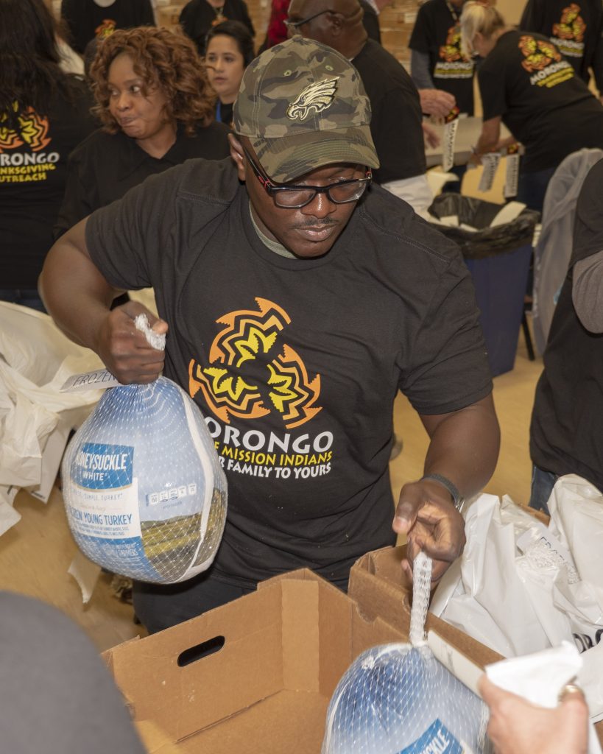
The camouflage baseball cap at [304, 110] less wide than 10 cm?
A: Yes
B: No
B
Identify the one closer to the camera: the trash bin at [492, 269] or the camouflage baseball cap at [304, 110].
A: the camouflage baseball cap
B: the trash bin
A
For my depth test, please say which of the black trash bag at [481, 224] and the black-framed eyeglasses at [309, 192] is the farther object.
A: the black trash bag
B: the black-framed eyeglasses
A
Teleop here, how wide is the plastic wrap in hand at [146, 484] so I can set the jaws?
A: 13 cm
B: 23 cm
B
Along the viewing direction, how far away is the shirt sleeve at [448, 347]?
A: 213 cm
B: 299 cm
A
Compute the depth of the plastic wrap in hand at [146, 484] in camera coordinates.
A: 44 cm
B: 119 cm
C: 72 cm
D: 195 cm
D
